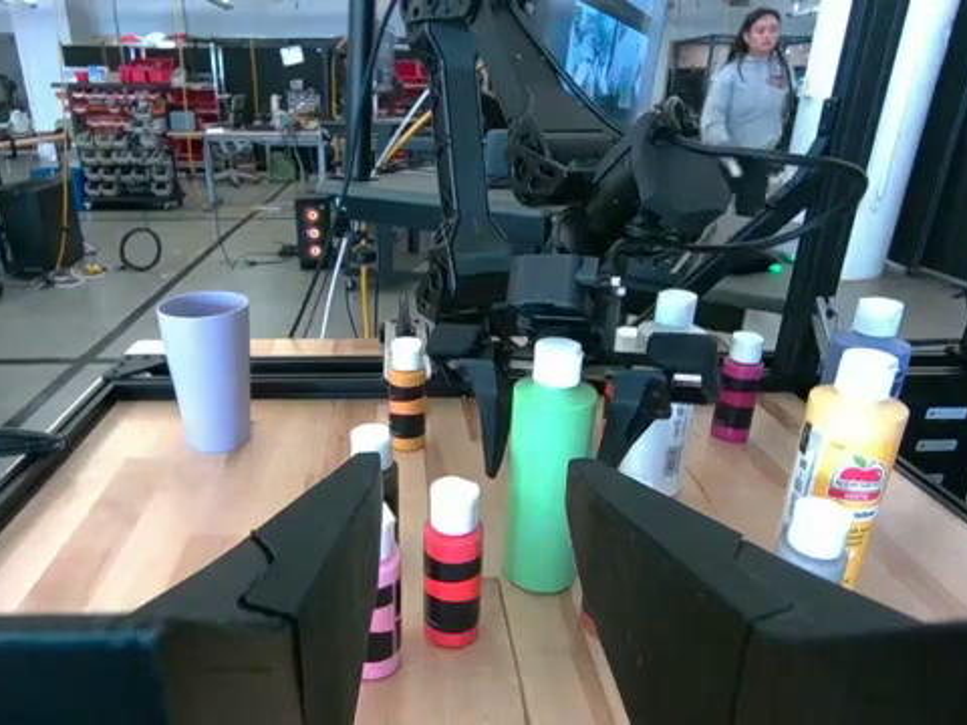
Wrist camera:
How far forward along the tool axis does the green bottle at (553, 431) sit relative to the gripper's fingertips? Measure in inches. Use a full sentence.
Looking down the gripper's axis, the fingertips are behind the green bottle at (553, 431) by 9.9 inches.
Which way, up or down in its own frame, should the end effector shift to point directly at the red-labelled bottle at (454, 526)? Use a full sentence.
In the tool frame, the vertical direction toward the red-labelled bottle at (454, 526) is down.
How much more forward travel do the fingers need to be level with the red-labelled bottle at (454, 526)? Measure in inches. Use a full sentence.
The fingertips would draw even with the red-labelled bottle at (454, 526) after a forward move of 8.0 inches.
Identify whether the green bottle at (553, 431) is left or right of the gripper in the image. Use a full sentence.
Relative to my fingers, the green bottle at (553, 431) is on my right.
